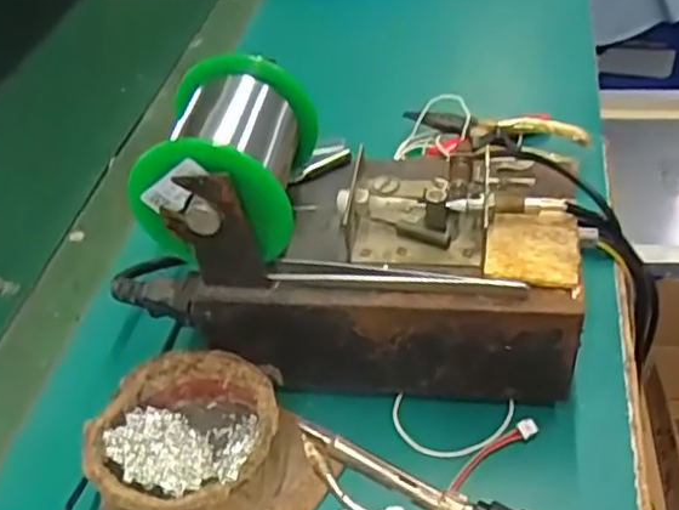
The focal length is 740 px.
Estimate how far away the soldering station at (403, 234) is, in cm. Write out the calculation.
Edges: (129, 190), (660, 308)
True size ≈ 27.4 cm
Size in pixels = √((660 - 129)² + (308 - 190)²) = 544 px
Depth = focal length × true size / size in pixels = 740 × 27.4 / 544 = 37.3 cm
